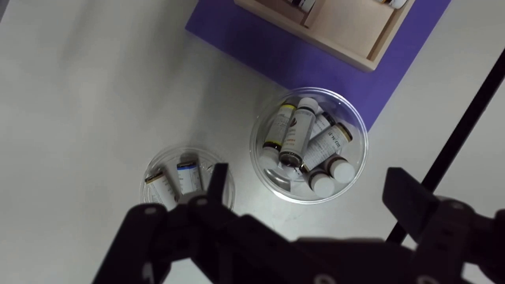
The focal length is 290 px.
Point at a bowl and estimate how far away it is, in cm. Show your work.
Pixel: (292, 189)
Endpoints: (251, 136), (366, 155)
Size in pixels = √((366 − 251)² + (155 − 136)²) = 117 px
Actual size ≈ 13.3 cm
Depth = focal length × actual size ÷ size in pixels = 290 × 13.3 ÷ 117 = 33.0 cm
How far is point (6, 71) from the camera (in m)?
0.371
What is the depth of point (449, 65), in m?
0.349
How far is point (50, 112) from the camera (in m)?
0.374
